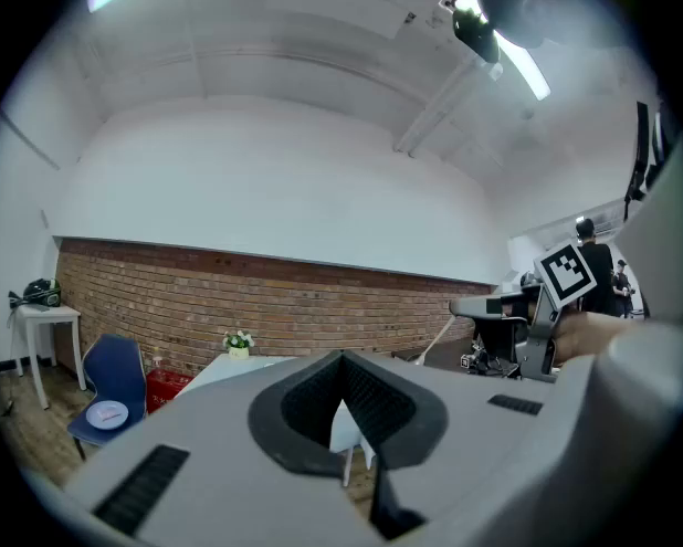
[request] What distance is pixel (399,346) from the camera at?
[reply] 52.5 in
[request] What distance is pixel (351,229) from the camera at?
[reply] 46.2 in
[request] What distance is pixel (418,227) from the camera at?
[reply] 54.8 in
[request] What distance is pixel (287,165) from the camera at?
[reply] 42.4 in
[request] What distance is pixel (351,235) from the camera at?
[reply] 45.9 in
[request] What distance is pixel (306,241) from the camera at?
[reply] 41.6 in
